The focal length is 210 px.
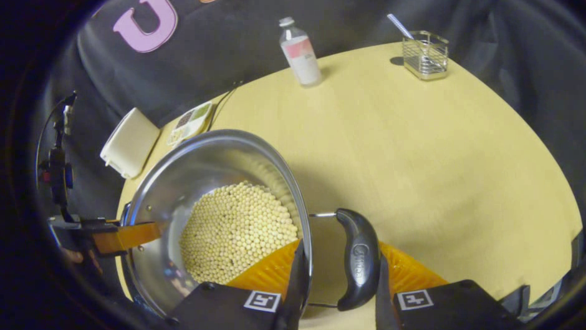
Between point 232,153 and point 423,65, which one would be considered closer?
point 232,153

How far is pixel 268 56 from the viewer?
541 millimetres

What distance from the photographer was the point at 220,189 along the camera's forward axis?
25.3 centimetres

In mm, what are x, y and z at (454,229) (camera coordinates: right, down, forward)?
(173, 85, 157)

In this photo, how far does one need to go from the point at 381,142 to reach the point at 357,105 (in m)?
0.111

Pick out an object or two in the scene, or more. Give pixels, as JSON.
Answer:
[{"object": "small wire basket", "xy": [426, 55]}]

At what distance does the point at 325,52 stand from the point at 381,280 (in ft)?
2.091

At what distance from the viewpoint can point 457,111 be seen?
0.777 feet

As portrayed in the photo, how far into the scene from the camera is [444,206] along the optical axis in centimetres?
17.8

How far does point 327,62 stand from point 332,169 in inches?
15.80

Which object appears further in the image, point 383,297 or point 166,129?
point 166,129

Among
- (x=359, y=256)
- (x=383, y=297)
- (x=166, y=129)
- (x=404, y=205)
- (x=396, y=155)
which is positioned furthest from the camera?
(x=166, y=129)

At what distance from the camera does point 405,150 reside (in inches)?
9.64

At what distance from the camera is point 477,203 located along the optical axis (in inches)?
6.16

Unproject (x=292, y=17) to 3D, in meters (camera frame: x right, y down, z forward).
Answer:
(-0.032, -0.462, 0.416)

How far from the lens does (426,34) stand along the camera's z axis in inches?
10.81

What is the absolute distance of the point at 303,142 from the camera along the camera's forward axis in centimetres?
33.9

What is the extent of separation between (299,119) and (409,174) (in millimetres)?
240
